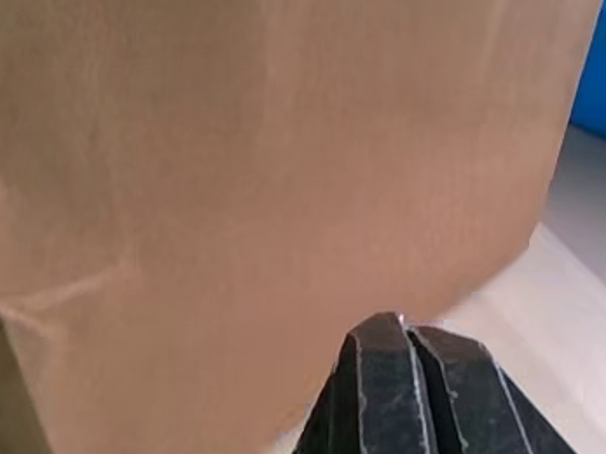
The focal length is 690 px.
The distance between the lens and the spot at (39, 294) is 124 mm.
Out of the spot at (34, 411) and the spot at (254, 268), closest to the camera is the spot at (34, 411).
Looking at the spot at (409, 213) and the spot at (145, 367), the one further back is the spot at (409, 213).
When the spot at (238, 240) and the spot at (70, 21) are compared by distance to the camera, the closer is the spot at (70, 21).
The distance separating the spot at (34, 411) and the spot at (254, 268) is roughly 56 mm.
